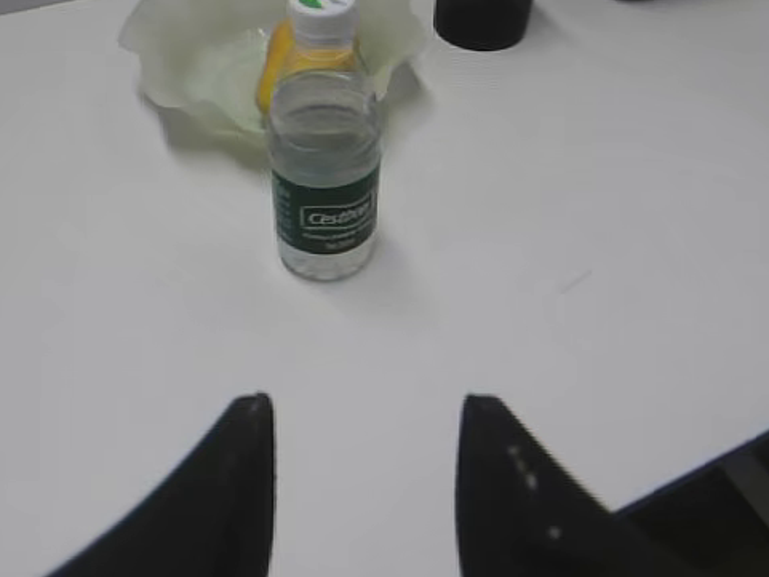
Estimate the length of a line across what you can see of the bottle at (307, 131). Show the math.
True size ≈ 5.7 cm
Opposite edges: (267, 131), (379, 131)
Apparent size = 379 - 267 = 112 px
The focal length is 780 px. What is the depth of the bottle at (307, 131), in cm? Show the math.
Depth = focal length × true size / apparent size = 780 × 5.7 / 112 = 39.7 cm
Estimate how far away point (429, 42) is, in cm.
63.9
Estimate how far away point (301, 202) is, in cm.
41.5
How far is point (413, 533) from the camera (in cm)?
36.0
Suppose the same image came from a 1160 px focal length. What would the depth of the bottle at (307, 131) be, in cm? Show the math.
Depth = focal length × true size / apparent size = 1160 × 5.7 / 112 = 59.0 cm
